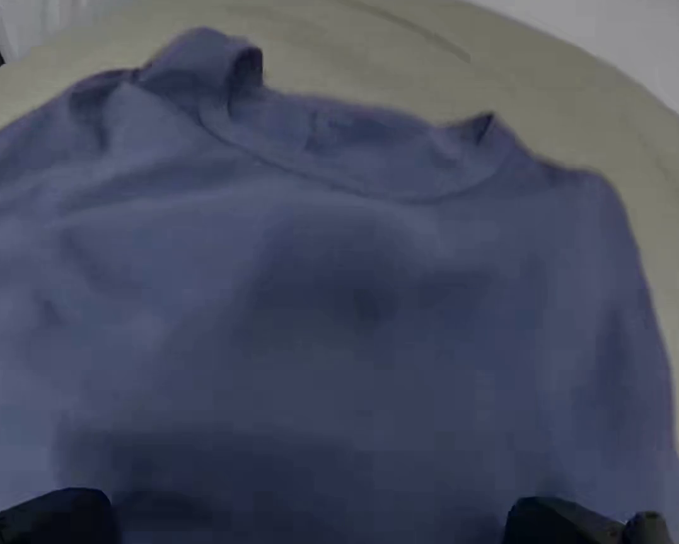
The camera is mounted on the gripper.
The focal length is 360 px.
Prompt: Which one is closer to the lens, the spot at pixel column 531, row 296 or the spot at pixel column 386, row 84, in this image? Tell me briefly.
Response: The closer one is the spot at pixel column 531, row 296.

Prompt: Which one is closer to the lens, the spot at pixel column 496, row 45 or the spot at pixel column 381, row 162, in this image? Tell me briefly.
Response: The closer one is the spot at pixel column 381, row 162.

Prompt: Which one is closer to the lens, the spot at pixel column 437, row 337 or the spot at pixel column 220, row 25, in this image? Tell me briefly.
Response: The closer one is the spot at pixel column 437, row 337.

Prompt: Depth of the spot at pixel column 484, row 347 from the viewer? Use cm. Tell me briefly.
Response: 11.6 centimetres.

